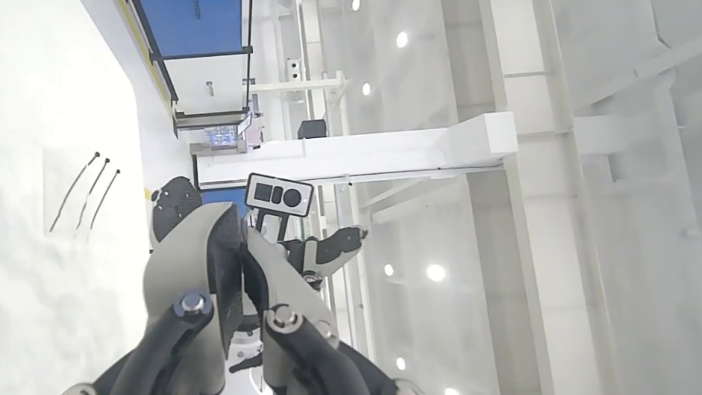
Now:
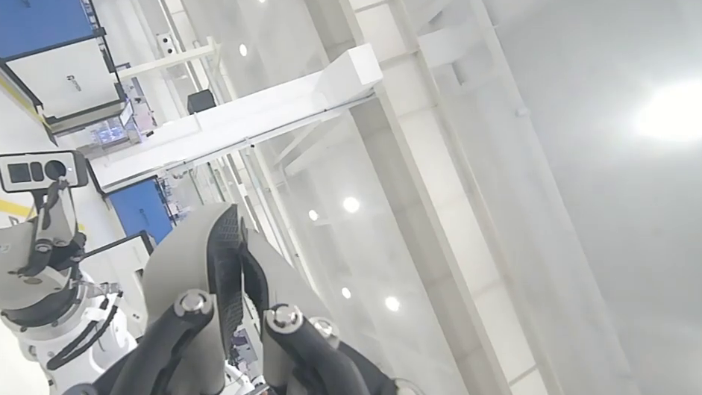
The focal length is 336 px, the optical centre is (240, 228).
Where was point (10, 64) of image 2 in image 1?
[167, 62]
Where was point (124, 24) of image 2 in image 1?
[262, 44]
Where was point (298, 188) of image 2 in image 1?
[381, 238]
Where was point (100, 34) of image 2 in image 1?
[247, 52]
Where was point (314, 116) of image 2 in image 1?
[428, 173]
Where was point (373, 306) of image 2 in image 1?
[429, 390]
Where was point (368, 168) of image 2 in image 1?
[474, 242]
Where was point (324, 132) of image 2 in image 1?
[432, 191]
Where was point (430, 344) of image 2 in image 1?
out of view
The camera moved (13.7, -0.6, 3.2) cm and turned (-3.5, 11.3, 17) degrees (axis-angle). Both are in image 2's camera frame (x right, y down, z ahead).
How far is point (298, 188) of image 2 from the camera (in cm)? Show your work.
Same point in image 1: (381, 238)
Lens distortion: small
With the camera's turn undone = (381, 238) rotated by (3.5, -11.3, -17) degrees = (303, 188)
Parallax in x = 303 - 298 = 5 px, too small to triangulate
Depth: about 500.4 cm
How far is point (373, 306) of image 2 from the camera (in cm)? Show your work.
Same point in image 1: (429, 390)
Lens distortion: small
With the camera's turn undone = (429, 390) rotated by (3.5, -11.3, -17) degrees = (378, 306)
Parallax in x = 378 - 373 = 5 px, too small to triangulate
Depth: about 437.6 cm
